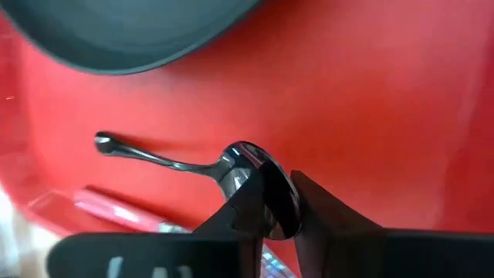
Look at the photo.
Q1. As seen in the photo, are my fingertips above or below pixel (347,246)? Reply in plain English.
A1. In the photo, the fingertips are above pixel (347,246).

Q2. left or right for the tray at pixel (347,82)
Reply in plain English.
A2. Right, as far as I can tell.

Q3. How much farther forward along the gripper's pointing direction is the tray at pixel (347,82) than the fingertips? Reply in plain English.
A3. 16 mm in the pointing direction.

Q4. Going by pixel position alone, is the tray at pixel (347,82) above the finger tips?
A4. Yes.

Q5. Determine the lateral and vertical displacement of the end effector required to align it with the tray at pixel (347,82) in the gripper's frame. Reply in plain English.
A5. Move the gripper 33 mm to the right and 41 mm up.

